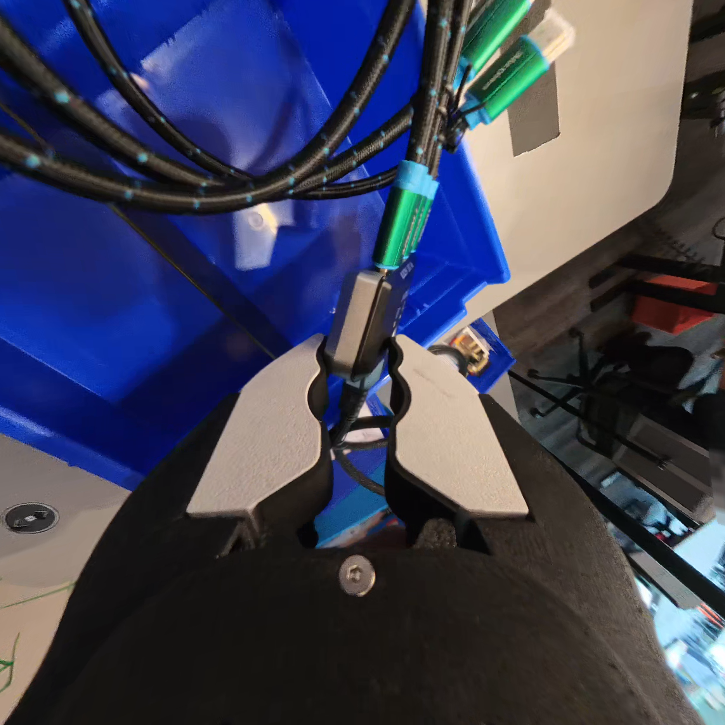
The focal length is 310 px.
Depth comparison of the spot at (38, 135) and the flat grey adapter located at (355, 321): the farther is the spot at (38, 135).
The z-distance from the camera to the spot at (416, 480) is 69mm.
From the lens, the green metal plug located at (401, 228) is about 98mm away.
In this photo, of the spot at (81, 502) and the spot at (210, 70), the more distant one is the spot at (81, 502).
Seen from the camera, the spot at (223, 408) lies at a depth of 89mm.
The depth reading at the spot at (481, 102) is 122mm.
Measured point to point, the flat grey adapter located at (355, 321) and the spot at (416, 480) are 57mm apart.
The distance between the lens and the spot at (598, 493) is 968mm.
